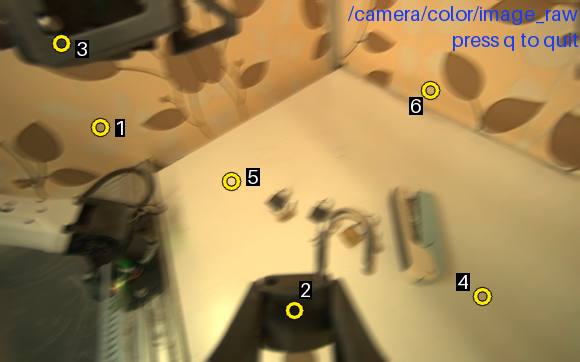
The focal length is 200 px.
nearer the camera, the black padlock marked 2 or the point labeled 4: the black padlock marked 2
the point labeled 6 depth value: 54.6 centimeters
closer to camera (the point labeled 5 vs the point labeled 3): the point labeled 3
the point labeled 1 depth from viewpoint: 52.7 centimeters
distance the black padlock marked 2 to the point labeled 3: 17.5 centimeters
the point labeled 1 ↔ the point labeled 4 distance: 86.2 centimeters
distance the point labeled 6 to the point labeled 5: 57.4 centimeters
